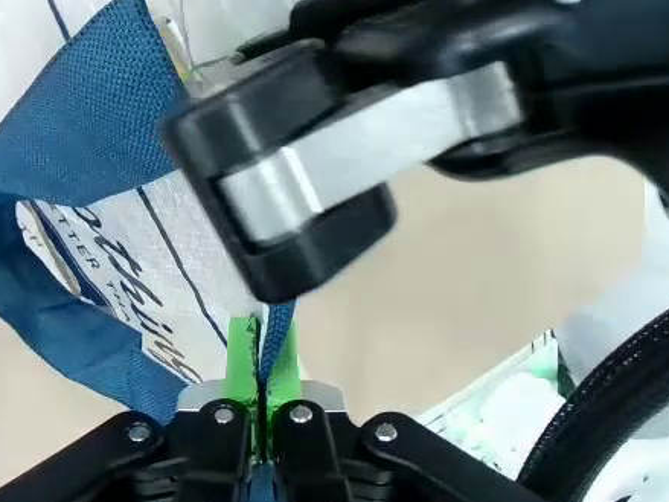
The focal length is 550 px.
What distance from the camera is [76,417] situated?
39.5cm

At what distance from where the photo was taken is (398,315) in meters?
0.51

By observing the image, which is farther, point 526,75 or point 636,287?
point 636,287

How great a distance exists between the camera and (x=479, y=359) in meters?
0.59

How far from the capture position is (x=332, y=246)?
7.4 centimetres

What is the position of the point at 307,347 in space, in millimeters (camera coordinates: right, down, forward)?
(-23, 84, 476)

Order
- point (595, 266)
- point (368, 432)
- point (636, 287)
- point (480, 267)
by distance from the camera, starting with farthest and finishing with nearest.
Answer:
point (636, 287)
point (595, 266)
point (480, 267)
point (368, 432)

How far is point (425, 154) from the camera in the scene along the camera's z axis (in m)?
0.07

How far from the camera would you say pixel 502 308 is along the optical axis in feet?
1.90

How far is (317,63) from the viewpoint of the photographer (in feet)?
0.22

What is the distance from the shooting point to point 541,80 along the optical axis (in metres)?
0.06

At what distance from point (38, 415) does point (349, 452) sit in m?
0.37

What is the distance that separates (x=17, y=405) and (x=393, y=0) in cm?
41.5

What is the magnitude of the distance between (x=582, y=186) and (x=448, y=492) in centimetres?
57.5

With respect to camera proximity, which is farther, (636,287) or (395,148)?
(636,287)

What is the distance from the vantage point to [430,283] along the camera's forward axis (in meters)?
0.52

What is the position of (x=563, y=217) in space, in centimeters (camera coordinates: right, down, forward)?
(25.8, -3.4, 58.7)

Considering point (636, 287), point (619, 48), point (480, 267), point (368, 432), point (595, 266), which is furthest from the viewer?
point (636, 287)

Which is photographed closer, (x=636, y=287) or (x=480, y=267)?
(x=480, y=267)

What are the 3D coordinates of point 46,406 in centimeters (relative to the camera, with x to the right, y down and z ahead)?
(-22.2, 12.6, 38.1)

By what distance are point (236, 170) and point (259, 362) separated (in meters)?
0.07

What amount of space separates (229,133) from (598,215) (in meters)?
0.65

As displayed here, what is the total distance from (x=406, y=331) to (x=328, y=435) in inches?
16.92
